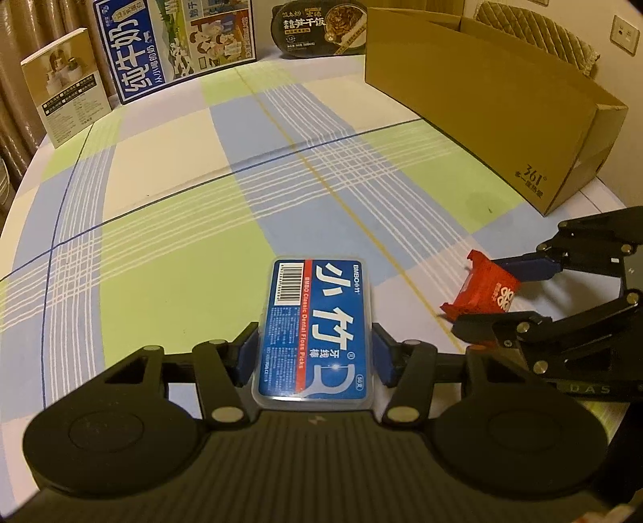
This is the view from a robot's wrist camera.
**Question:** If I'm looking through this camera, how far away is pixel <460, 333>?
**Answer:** Roughly 16.4 cm.

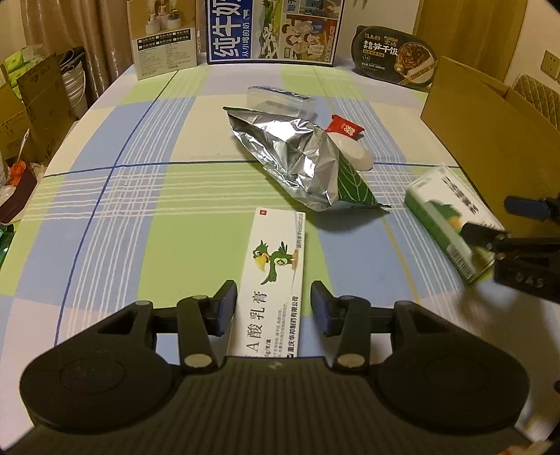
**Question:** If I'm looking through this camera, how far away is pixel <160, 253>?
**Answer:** Roughly 19.4 cm.

